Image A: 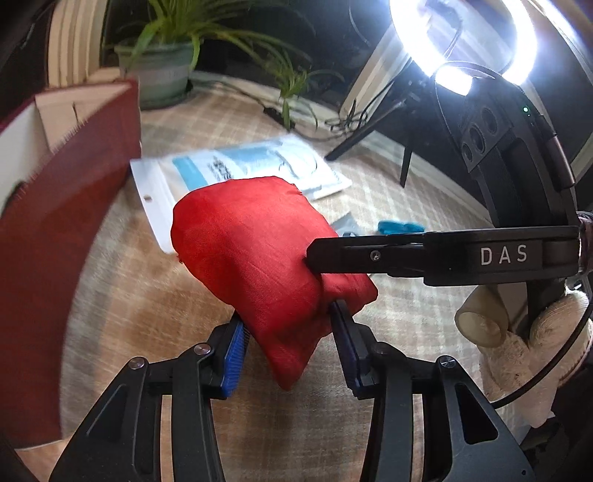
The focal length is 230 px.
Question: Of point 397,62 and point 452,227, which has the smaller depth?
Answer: Point 397,62 is the nearer one.

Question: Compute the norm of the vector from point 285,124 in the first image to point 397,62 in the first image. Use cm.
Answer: My estimate is 25.0 cm.

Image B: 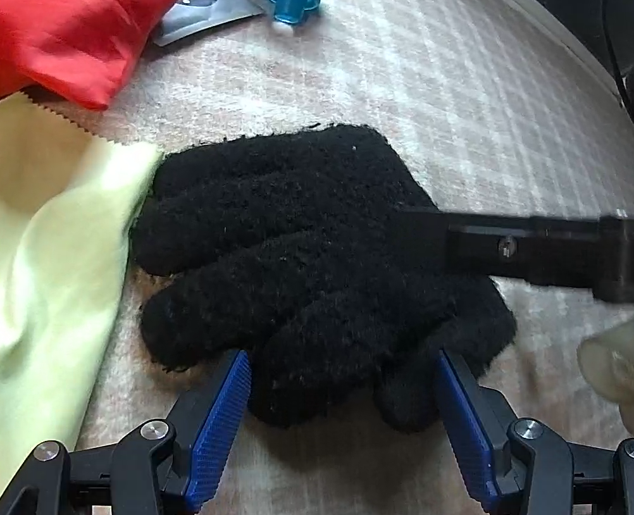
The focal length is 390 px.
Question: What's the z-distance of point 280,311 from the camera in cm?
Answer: Estimated at 13.5 cm.

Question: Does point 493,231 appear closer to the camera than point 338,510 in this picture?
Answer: Yep

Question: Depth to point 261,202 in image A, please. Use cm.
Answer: Close to 13.1 cm.

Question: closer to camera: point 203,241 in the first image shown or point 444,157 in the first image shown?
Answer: Point 203,241 in the first image shown is closer.

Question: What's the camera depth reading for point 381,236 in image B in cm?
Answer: About 15.9 cm from the camera.

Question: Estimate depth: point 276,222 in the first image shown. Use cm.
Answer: Estimated at 12.6 cm.

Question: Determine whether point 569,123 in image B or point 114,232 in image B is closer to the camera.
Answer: It's point 114,232 in image B.

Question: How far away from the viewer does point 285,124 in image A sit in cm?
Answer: 34.1 cm.

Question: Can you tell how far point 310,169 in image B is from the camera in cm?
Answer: About 16.2 cm from the camera.

